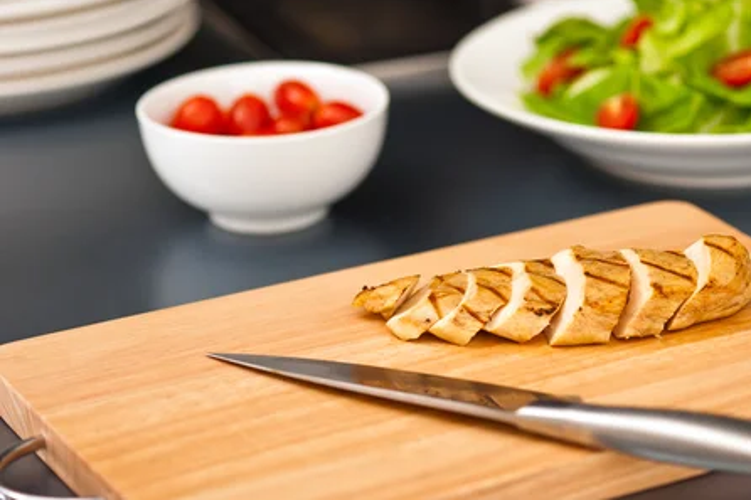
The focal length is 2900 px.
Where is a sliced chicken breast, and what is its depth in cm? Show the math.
Location: (590, 295)
Opposite edges: (575, 344), (601, 251)
Size in pixels = √((601 - 575)² + (344 - 251)²) = 97 px
Physical size ≈ 3.9 cm
Distance from the camera = focal length · physical size / size in pixels = 2900 · 3.9 / 97 = 116.6 cm
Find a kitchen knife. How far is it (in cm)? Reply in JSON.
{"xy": [590, 420], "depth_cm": 107.7}
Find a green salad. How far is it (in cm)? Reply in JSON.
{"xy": [735, 58], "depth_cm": 139.3}
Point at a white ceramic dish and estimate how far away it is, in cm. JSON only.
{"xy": [677, 154], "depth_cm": 133.9}
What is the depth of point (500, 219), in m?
1.35
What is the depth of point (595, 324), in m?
1.16
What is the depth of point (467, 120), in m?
1.48
